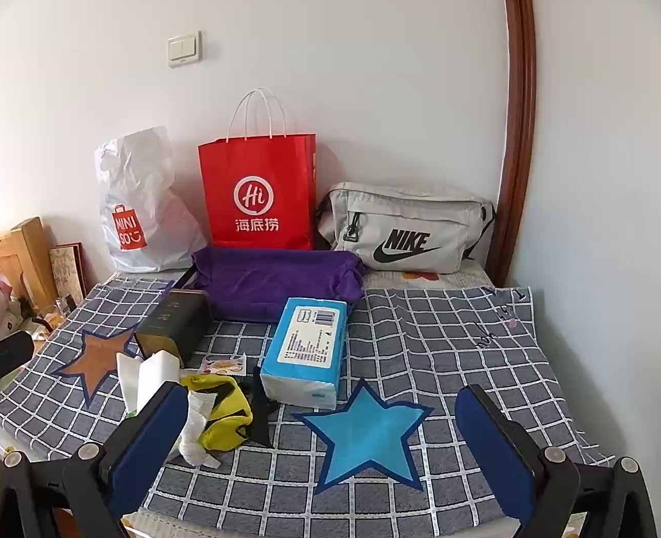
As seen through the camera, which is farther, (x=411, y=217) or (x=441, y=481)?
(x=411, y=217)

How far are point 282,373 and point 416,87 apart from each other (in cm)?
66.5

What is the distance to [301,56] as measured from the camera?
0.598m

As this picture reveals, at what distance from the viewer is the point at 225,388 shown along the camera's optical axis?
0.352 metres

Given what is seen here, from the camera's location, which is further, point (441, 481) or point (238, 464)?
point (238, 464)

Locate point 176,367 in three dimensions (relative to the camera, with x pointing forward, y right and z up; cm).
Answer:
(32.3, -18.0, -11.2)

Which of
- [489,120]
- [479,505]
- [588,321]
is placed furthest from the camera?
[489,120]

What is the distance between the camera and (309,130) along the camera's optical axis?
68.0cm

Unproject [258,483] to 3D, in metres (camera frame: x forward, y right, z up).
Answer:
(0.267, -0.075, -0.223)

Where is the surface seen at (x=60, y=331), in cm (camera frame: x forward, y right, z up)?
(43.8, -52.9, -11.0)

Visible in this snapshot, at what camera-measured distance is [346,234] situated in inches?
26.05

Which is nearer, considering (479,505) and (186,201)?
(479,505)

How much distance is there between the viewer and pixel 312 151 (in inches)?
25.18

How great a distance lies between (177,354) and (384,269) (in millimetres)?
443

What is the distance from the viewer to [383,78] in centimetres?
62.1

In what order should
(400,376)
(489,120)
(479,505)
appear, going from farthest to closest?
(489,120)
(400,376)
(479,505)

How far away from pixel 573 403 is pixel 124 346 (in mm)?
834

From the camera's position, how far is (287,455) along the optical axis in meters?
0.300

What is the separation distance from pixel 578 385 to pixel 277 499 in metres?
0.563

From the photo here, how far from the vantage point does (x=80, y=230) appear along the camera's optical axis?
0.780 m

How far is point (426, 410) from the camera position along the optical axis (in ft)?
1.149

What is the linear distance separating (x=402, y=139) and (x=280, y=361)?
1.895ft

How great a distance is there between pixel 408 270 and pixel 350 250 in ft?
0.433
